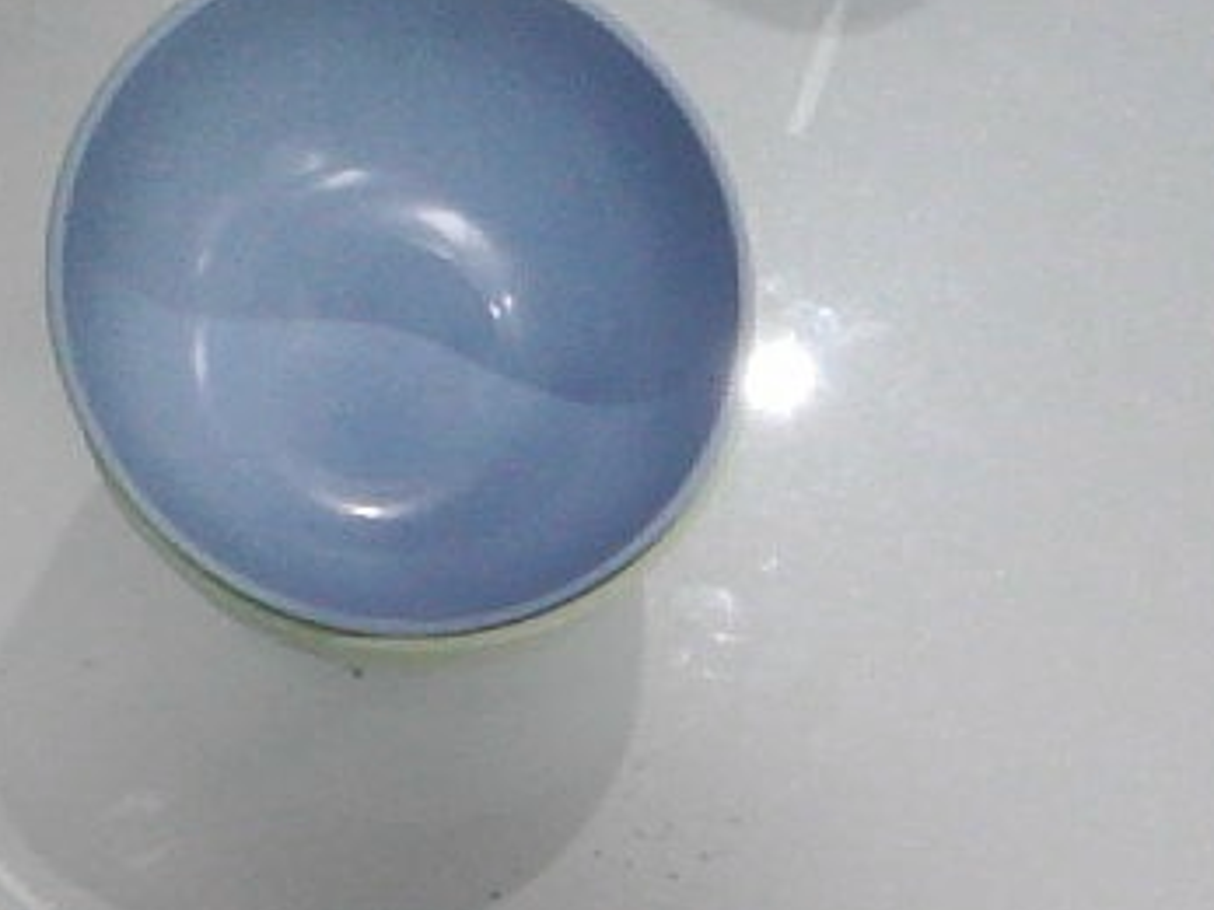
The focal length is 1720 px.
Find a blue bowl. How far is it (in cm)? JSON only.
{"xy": [393, 239], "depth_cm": 38.7}
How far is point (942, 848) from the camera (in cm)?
36.9
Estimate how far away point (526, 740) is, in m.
0.377
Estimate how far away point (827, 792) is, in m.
0.373
